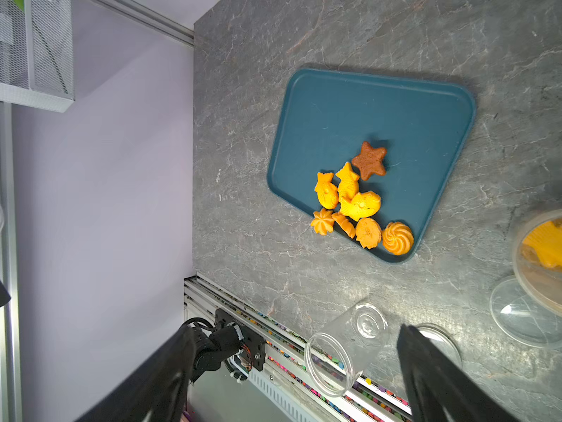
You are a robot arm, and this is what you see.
finger alignment to the teal tray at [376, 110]: 0.113 m right and 0.050 m up
